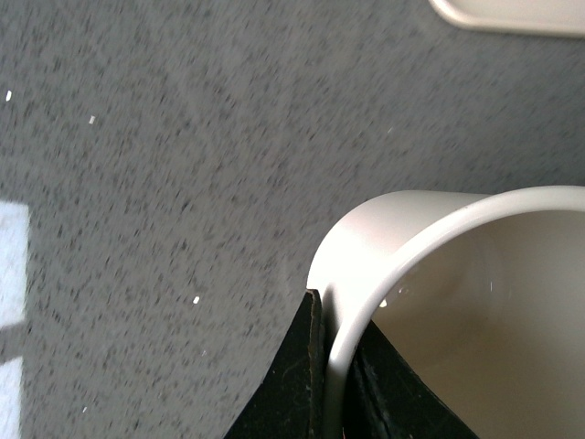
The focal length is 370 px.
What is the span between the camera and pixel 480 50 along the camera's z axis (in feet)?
0.808

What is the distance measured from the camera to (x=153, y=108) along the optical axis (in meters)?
0.221

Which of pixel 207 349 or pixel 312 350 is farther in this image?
pixel 207 349

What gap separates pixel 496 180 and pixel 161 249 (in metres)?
0.219

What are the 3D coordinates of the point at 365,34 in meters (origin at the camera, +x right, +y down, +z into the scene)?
(0.048, -0.125, 0.239)

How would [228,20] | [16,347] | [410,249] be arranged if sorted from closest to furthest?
[410,249]
[16,347]
[228,20]

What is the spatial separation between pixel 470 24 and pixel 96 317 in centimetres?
29.8

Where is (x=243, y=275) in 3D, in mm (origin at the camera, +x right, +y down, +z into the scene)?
(-29, 30, 219)

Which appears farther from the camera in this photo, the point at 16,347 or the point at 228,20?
the point at 228,20

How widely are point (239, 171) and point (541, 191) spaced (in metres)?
0.176

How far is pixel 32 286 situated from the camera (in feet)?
0.678

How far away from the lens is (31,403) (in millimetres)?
203

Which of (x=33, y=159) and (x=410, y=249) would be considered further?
(x=33, y=159)

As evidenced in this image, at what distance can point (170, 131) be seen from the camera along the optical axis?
22.0 cm

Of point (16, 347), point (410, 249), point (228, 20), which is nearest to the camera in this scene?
point (410, 249)

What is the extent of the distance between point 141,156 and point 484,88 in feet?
0.749

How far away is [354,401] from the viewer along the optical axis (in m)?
0.070

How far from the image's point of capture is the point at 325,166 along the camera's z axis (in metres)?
0.228

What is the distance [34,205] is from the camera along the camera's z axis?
21.0 centimetres

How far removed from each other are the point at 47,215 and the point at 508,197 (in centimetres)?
23.2

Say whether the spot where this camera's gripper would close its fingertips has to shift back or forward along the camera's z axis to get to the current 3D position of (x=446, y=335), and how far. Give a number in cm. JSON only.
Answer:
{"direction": "forward", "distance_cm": 6.3}

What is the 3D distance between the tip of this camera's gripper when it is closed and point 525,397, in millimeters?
86

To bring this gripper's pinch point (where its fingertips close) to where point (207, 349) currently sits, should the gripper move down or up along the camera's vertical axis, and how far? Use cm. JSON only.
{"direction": "down", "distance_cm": 5.2}

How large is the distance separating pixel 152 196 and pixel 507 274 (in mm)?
189

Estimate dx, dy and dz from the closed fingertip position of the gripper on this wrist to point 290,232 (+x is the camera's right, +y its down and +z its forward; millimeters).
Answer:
(-10, -17, 121)

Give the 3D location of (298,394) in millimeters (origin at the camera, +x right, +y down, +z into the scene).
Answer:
(1, 30, 63)

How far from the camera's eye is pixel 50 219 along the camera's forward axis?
21.0 cm
